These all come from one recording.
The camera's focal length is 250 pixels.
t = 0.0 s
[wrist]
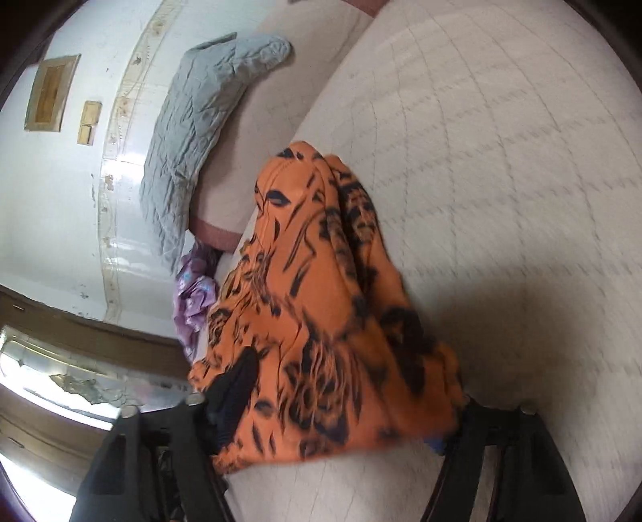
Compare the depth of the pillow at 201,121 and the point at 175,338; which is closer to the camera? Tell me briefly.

Closer: the pillow at 201,121

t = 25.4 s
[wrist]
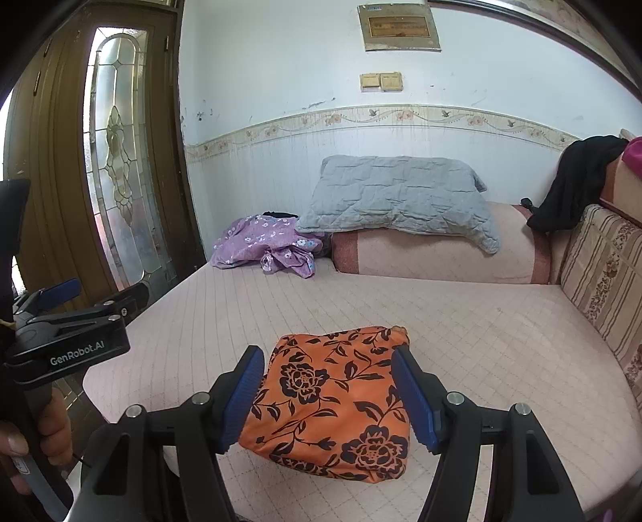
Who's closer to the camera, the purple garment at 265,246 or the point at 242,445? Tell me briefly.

The point at 242,445, I think.

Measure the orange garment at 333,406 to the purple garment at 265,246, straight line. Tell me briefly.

About 59.0 cm.

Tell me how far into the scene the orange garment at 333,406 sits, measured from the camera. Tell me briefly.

Maybe 30.4 cm.

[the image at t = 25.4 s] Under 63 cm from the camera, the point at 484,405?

yes

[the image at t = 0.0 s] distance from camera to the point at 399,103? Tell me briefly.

Somewhere near 15.6 cm.

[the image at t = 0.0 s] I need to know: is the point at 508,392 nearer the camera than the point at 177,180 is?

yes

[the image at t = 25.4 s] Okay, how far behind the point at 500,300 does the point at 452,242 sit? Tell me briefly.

It's 11.0 cm deeper.

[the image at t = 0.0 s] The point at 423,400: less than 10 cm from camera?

yes

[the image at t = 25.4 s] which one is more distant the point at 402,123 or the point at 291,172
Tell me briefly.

The farther one is the point at 291,172.

